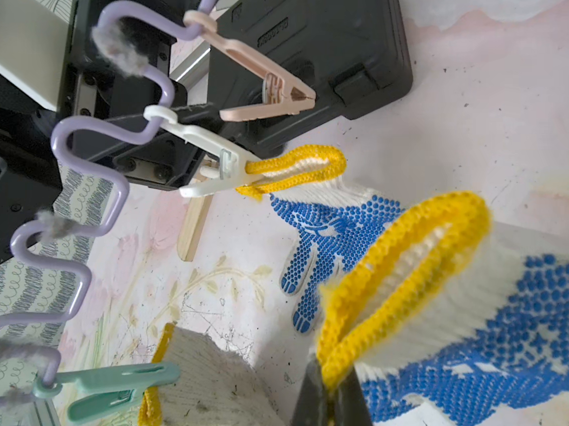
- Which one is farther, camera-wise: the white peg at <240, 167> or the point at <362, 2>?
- That's the point at <362, 2>.
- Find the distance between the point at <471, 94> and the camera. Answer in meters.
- The camera is 0.244 m from the point at <471, 94>.
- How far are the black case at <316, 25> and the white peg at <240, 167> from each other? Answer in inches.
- Estimated: 6.9 in.
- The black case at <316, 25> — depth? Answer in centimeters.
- Roughly 29.1 cm from the viewpoint.
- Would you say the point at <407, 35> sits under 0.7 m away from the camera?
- Yes.
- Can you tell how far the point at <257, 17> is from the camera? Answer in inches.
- The point at <257, 17> sits about 14.2 in away.
